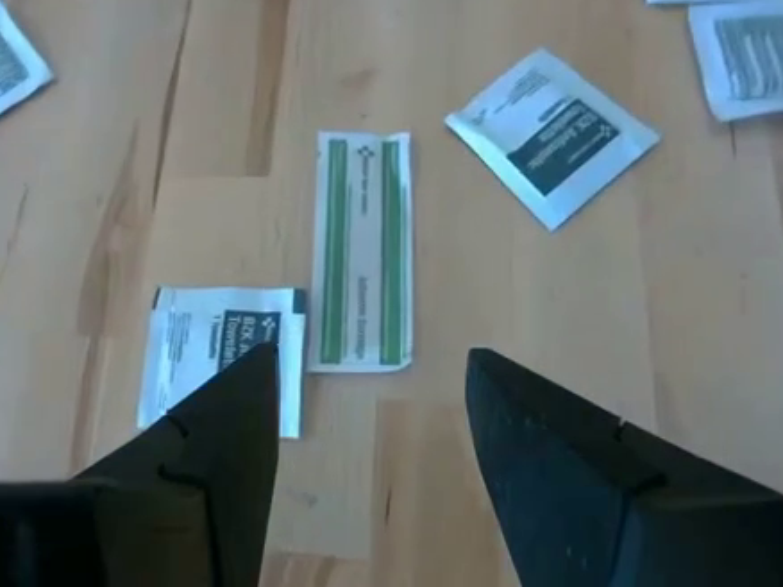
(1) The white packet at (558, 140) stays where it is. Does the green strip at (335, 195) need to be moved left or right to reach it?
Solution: right
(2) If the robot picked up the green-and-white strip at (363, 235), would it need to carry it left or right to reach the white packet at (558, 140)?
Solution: right
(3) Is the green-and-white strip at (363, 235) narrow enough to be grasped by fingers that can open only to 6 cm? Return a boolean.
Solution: true
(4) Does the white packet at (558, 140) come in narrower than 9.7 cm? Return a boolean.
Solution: true
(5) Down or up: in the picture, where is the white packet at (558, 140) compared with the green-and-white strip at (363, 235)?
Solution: up
